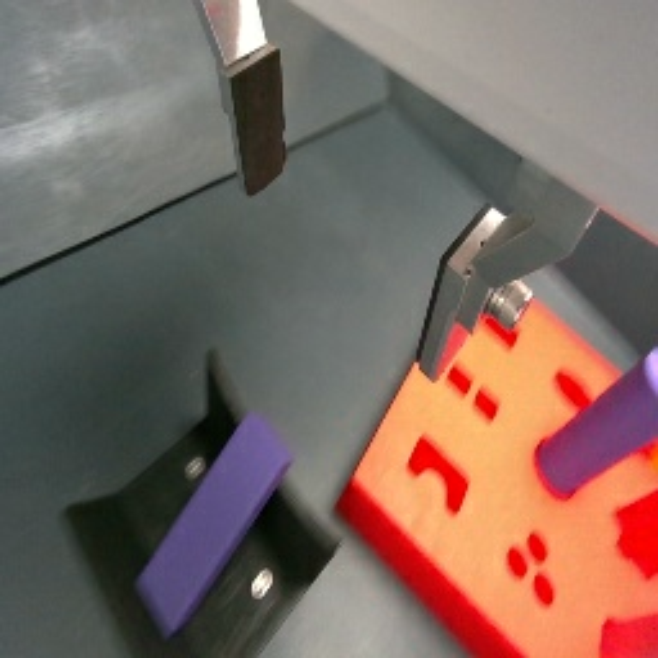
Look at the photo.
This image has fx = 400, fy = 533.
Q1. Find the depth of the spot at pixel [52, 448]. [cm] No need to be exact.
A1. 28

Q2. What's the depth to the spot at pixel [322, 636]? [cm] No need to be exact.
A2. 26

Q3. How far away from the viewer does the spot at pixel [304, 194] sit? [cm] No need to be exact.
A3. 46

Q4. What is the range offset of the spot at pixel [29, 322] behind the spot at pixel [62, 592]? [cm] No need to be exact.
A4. 7

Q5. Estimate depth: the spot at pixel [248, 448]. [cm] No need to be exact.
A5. 23

